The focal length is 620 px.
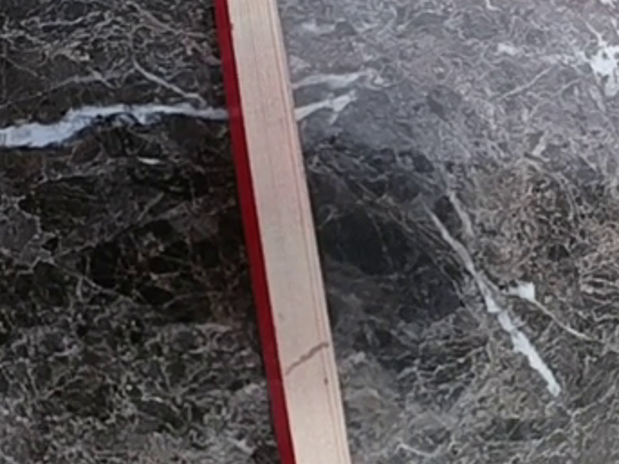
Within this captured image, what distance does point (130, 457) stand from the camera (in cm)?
17.0

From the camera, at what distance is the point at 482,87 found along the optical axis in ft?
0.73

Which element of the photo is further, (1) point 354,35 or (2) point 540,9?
(2) point 540,9

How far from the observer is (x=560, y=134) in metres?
0.23

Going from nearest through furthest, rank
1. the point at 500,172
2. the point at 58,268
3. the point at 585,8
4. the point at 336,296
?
the point at 58,268 → the point at 336,296 → the point at 500,172 → the point at 585,8

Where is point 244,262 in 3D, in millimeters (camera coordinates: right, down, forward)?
(-20, 9, 187)

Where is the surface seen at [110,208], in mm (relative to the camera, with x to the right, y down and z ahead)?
(-59, -7, 178)

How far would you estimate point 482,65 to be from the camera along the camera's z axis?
0.22 metres

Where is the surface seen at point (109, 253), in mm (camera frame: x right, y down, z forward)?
(-59, 6, 176)

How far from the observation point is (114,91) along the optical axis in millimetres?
182

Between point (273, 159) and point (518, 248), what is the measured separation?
0.330ft

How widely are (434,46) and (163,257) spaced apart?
0.12 meters

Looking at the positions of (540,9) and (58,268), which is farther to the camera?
(540,9)

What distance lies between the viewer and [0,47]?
6.81 inches

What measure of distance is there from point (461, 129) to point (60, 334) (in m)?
0.15

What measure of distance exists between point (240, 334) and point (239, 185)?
4.5cm

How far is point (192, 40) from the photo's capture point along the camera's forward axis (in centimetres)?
19.1

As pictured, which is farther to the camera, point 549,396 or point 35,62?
point 549,396

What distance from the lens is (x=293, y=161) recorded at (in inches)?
6.82

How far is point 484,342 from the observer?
0.682ft

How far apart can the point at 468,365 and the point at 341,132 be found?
90 millimetres

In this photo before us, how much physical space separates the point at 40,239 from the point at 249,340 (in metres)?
0.07

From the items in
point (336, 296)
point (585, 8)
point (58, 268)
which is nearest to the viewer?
point (58, 268)
